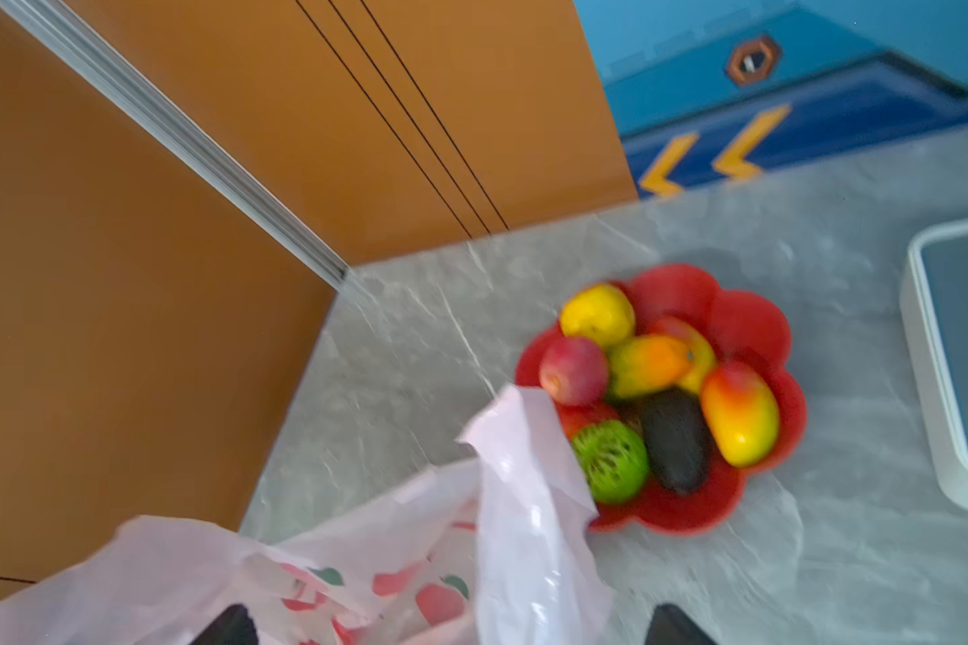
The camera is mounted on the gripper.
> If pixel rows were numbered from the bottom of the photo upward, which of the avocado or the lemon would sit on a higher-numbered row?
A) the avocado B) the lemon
B)
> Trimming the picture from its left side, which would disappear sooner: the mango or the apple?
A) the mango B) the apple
B)
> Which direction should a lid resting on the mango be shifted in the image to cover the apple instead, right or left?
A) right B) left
B)
